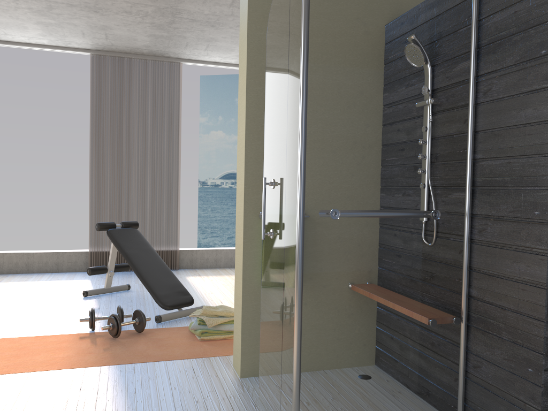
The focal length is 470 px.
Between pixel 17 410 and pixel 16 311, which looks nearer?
pixel 17 410

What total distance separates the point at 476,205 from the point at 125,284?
3854 mm

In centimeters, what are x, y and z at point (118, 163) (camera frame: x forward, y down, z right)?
(601, -53, -198)

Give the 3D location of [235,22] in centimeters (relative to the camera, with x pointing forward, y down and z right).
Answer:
(475, -183, -38)

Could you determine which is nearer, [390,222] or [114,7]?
[390,222]

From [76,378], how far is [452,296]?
6.90 ft

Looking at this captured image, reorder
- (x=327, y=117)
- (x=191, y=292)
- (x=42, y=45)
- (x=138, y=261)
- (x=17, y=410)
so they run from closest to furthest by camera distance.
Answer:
1. (x=327, y=117)
2. (x=17, y=410)
3. (x=138, y=261)
4. (x=191, y=292)
5. (x=42, y=45)

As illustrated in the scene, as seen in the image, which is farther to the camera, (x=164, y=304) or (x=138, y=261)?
(x=138, y=261)

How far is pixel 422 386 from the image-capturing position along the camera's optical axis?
7.02 feet

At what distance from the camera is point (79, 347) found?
324 centimetres

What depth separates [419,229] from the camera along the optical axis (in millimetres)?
2103

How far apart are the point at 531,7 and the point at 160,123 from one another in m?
4.95

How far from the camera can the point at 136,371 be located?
284cm

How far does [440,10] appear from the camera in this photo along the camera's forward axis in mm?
2090

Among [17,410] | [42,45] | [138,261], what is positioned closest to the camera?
[17,410]

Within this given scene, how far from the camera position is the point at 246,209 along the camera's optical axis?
2.74 metres

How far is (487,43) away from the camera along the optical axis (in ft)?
6.92

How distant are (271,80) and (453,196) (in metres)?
1.02

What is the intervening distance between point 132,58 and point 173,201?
1.89 metres

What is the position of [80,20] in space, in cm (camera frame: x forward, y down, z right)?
(478, -187, -196)

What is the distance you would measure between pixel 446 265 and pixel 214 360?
164cm

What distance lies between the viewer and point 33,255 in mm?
5842

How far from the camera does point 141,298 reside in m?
4.66
